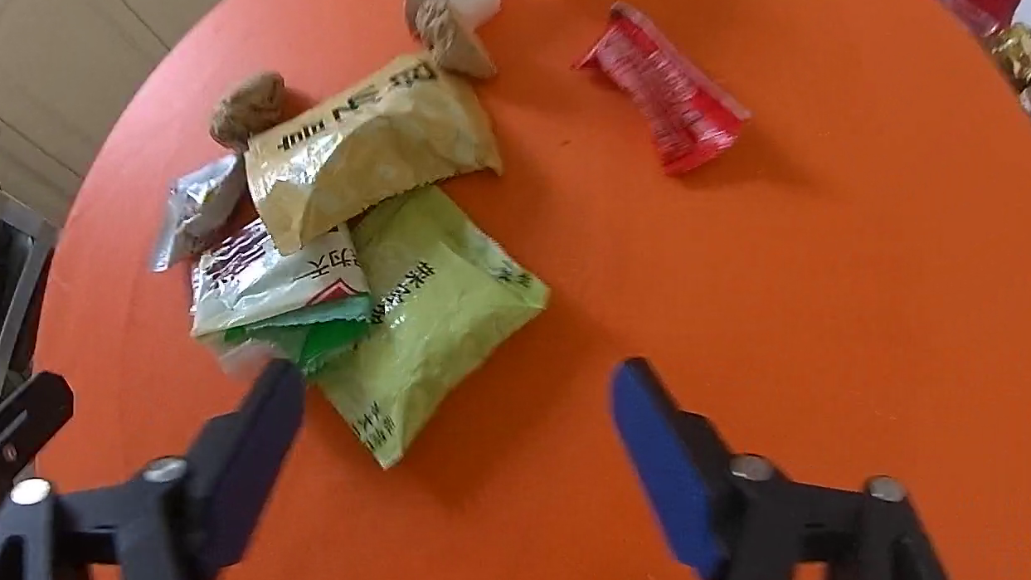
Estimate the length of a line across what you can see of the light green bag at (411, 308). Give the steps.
True size ≈ 7.9 cm
Edge pixels: (326, 399), (483, 232)
Size in the image = √((483 − 326)² + (399 − 232)²) = 229 px
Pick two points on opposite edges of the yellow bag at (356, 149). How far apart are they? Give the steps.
True size ≈ 9.4 cm
Edge pixels: (251, 190), (478, 103)
Size in the image = √((478 − 251)² + (190 − 103)²) = 243 px
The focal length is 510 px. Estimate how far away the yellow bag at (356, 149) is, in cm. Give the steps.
Distance from the camera = focal length × true size ÷ size in the image = 510 × 9.4 ÷ 243 = 19.7 cm
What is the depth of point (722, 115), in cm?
15.9
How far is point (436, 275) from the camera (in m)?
0.166
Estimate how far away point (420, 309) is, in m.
0.161
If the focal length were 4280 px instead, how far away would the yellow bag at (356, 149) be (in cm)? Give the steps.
Distance from the camera = focal length × true size ÷ size in the image = 4280 × 9.4 ÷ 243 = 165.6 cm
